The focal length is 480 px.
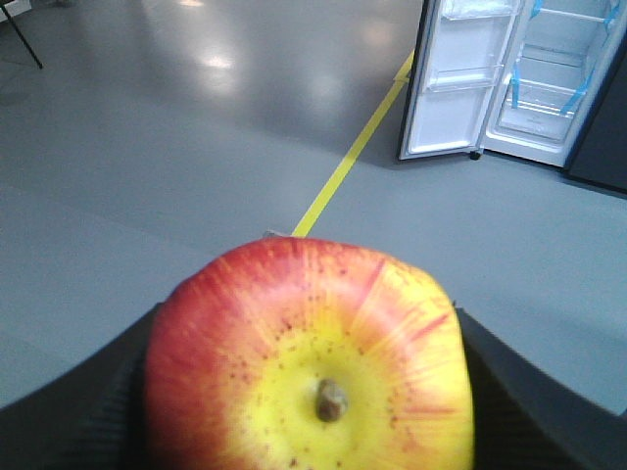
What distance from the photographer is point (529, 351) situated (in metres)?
1.458

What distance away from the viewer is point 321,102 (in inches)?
99.93

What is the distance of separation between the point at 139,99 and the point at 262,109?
2.121ft

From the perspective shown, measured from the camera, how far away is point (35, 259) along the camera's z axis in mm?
1698

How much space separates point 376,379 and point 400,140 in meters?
2.023

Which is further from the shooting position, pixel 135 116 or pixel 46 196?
pixel 135 116

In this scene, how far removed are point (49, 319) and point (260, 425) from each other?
1665 mm

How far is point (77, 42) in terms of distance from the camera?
9.882ft

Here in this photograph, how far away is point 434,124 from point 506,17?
46.4 centimetres

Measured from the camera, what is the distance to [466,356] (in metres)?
0.096

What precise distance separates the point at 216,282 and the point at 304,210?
181.5 centimetres

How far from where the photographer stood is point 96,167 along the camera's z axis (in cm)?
209.3

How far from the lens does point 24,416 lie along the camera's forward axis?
72 millimetres

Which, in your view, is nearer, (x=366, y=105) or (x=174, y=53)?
(x=366, y=105)

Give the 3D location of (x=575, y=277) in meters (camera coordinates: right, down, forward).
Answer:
(0.907, 0.201, 1.676)

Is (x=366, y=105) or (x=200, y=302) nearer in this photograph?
(x=200, y=302)

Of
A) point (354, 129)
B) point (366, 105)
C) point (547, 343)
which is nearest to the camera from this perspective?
point (547, 343)

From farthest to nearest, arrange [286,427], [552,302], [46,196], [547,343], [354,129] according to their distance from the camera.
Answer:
[354,129] > [46,196] > [552,302] > [547,343] > [286,427]

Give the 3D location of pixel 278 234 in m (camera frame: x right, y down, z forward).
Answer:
(-0.124, 0.057, 1.797)

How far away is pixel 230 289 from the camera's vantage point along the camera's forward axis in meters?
0.094

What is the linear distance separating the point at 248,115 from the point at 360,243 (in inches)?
40.61

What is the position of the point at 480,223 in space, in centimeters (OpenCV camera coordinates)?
(65.0, 1.7, 187.0)

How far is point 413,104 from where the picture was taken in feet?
6.229
